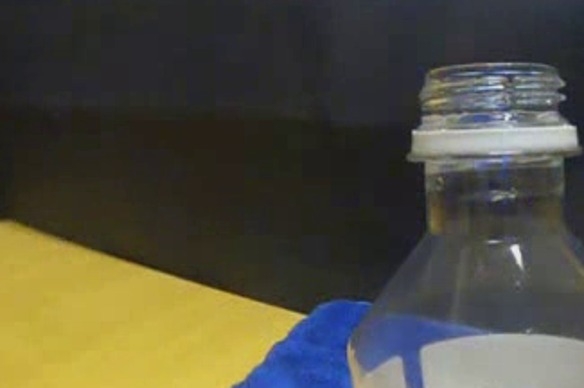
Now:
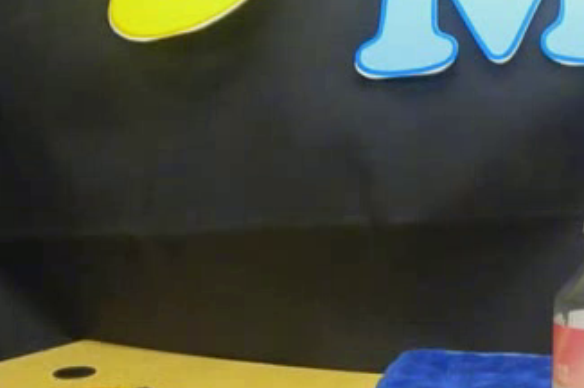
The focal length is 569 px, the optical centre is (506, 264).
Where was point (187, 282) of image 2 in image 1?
[101, 178]
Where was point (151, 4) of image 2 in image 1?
out of view
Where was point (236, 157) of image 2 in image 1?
[169, 25]
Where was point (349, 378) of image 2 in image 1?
[262, 317]
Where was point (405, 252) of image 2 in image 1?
[352, 169]
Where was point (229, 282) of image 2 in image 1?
[142, 183]
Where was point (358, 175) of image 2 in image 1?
[308, 58]
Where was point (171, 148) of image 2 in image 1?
[104, 13]
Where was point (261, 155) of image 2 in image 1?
[197, 24]
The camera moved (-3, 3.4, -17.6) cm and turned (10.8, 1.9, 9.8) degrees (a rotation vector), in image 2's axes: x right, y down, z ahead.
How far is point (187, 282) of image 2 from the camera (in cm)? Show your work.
Same point in image 1: (101, 178)
Lens distortion: too large to triangulate
Depth by eye ≈ 62.6 cm
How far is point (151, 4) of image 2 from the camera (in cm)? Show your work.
Same point in image 1: out of view, so can't triangulate
Depth by eye ≈ 57.4 cm
